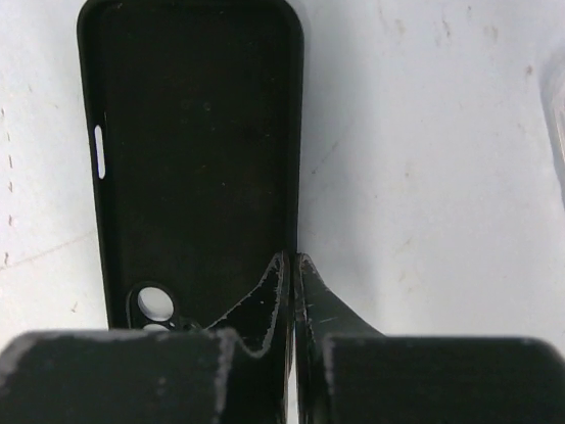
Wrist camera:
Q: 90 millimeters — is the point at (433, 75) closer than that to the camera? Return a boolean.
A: false
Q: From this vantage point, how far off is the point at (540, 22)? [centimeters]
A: The camera is 11.9 centimeters from the point at (540, 22).
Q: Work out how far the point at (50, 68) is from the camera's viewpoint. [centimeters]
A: Looks like 15.4 centimeters.
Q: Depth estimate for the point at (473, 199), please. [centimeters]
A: Around 13.6 centimeters.
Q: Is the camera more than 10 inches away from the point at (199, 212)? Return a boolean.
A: false
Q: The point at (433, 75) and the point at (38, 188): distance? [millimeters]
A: Just about 161 millimeters.
